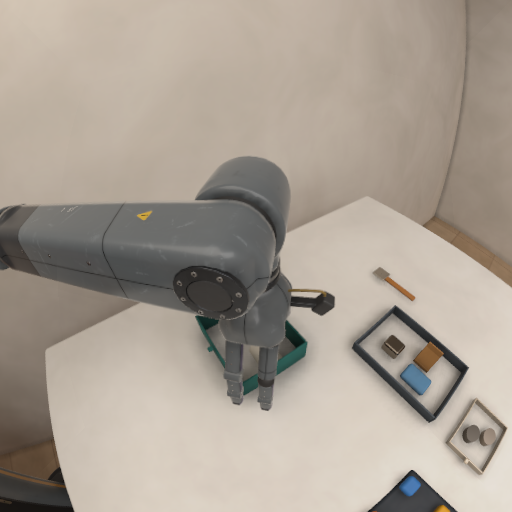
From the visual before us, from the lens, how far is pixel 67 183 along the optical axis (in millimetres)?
447

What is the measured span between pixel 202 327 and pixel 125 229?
13.32 inches

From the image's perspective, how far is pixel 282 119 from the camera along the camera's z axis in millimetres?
673

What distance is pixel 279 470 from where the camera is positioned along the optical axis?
0.293 metres

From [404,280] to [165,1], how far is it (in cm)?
87.3

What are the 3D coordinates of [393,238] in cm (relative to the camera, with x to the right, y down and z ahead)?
(41.5, -5.3, 68.7)

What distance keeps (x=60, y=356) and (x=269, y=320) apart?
0.552m

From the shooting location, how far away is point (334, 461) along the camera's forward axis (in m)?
0.293

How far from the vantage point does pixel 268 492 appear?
265 mm

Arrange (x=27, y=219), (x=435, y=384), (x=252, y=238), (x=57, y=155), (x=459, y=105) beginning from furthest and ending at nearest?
(x=459, y=105) > (x=57, y=155) > (x=435, y=384) > (x=27, y=219) > (x=252, y=238)

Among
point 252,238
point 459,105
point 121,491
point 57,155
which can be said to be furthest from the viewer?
point 459,105

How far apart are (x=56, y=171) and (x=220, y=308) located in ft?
1.777

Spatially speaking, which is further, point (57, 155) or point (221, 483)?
point (57, 155)

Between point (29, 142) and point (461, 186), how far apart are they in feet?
8.831

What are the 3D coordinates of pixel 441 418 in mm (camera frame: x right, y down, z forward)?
(334, 292, 302)

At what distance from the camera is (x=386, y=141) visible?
100.6 centimetres

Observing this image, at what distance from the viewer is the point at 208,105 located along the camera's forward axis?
539mm

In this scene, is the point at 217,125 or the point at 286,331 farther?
the point at 217,125

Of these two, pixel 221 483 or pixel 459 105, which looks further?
pixel 459 105

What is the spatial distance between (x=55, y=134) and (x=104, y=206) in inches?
16.58

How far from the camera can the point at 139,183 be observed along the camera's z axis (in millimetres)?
555

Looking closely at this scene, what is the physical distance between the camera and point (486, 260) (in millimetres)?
1538

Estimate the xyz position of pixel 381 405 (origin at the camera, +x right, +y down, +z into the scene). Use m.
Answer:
(0.219, 0.261, 0.352)
